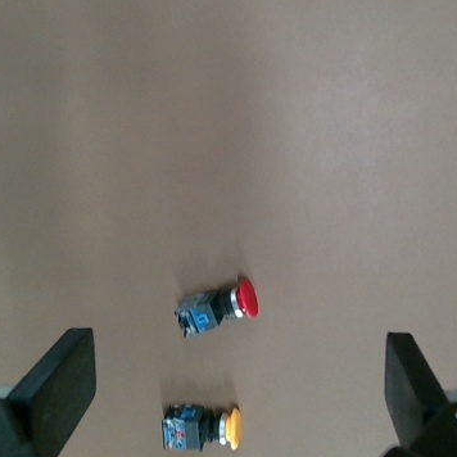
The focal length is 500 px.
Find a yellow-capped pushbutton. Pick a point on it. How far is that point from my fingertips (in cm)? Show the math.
Where the fingertips would meet: at (245, 344), depth ≈ 16.4 cm
Yellow-capped pushbutton: at (200, 428), depth ≈ 52.3 cm
Ahead = object depth − fingertip depth = 52.3 − 16.4 = 35.9 cm
Right of the fingertips ≈ -7.1 cm
Down from the fingertips ≈ 22.0 cm
Distance = √(ahead² + right² + down²) = √(35.9² + (-7.1)² + 22.0²) = 42.7 cm
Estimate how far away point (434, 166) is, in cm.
50.2
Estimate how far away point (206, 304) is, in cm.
49.6
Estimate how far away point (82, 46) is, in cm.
49.9
